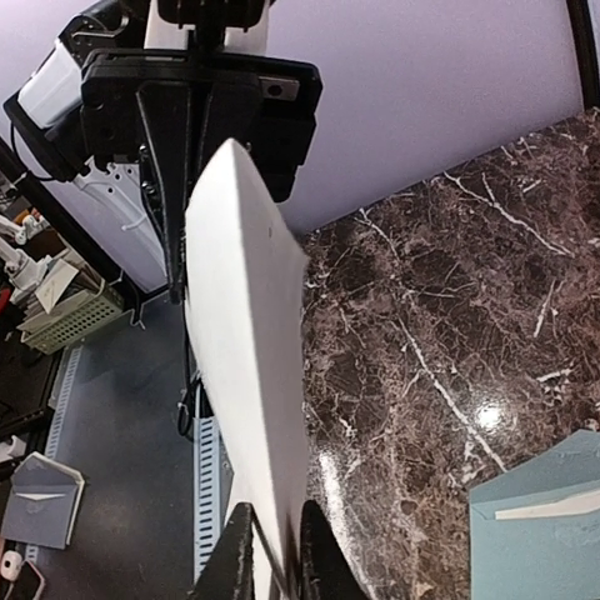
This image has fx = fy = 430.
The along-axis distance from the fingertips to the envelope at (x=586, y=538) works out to 8.7cm.
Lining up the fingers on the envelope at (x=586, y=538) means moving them 26.9cm right and 21.0cm down.
